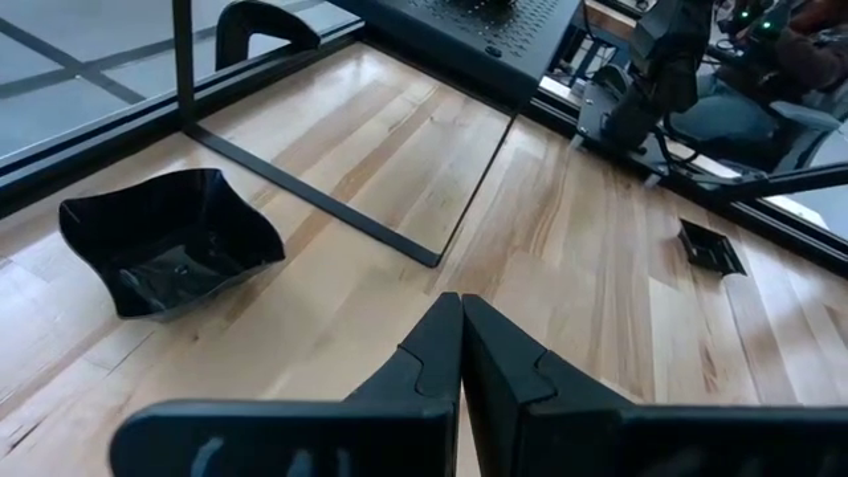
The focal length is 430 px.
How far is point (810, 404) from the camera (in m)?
0.367
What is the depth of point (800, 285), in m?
0.494
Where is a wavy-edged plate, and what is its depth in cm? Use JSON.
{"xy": [171, 245], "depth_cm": 25.9}
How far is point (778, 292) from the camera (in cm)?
46.7
